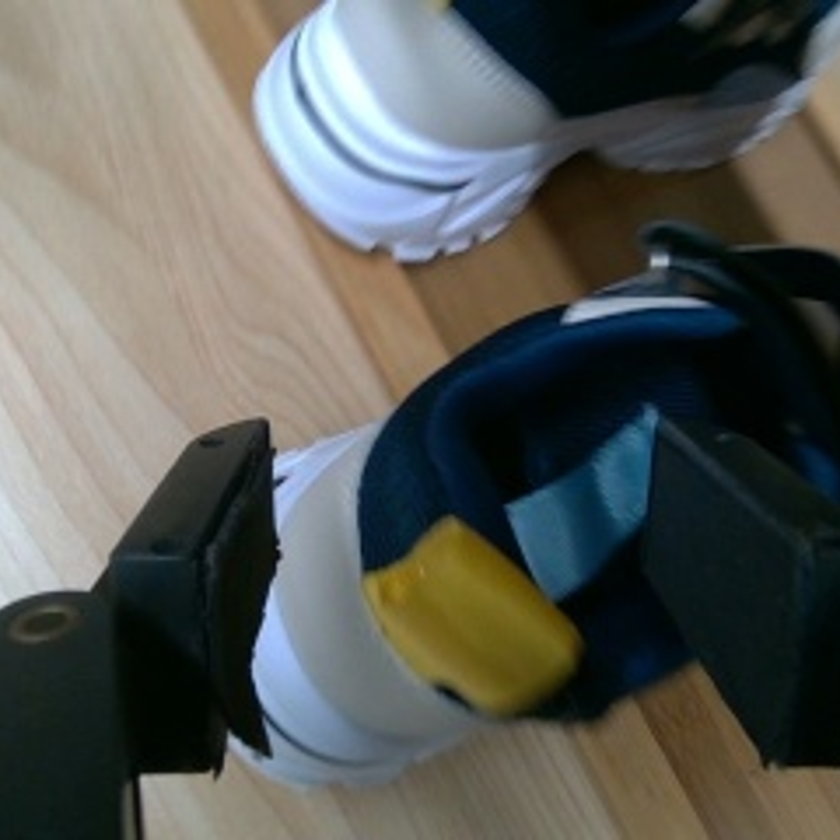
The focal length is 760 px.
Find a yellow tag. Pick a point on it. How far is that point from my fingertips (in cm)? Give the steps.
Where the fingertips would meet: at (458, 464), depth: about 11.2 cm
Yellow tag: at (484, 638), depth: about 10.9 cm
Forward = object depth - fingertip depth = 10.9 - 11.2 = -0.3 cm
Right of the fingertips: about 0.4 cm
Down from the fingertips: about 2.5 cm
Straight-line distance = sqrt(forward^2 + right^2 + down^2) = sqrt((-0.3)^2 + 0.4^2 + 2.5^2) = 2.5 cm
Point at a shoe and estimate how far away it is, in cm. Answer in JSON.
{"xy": [428, 99], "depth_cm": 19.2}
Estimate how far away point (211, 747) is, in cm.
7.3
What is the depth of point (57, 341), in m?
0.211
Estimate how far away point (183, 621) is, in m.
0.070
